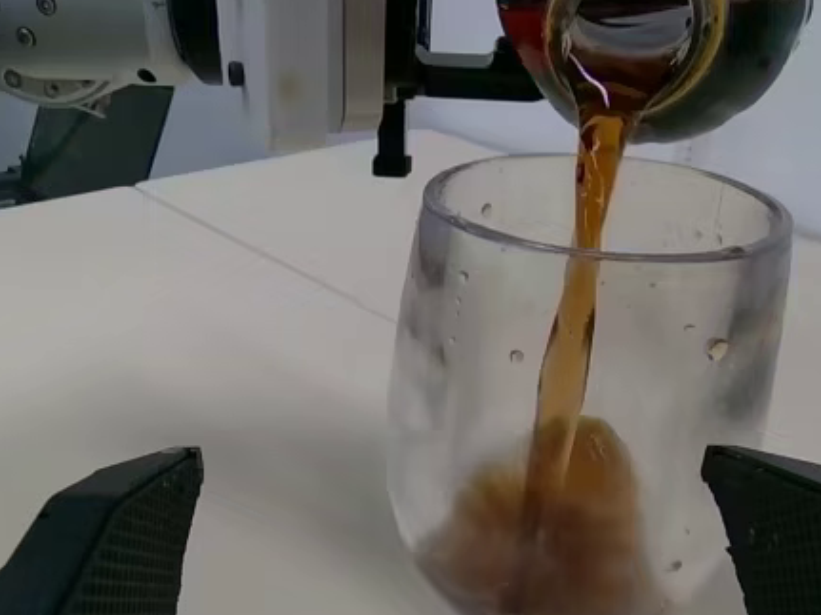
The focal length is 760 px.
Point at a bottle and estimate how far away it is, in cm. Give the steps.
Position in the image: (722, 8)
Endpoints: (513, 42), (797, 42)
Size in the image = 797 - 513 = 284 px
Real size ≈ 5.1 cm
Depth = focal length * real size / size in the image = 760 * 5.1 / 284 = 13.6 cm
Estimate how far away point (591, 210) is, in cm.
15.0
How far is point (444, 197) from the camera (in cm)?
15.1
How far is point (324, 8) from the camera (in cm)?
15.7
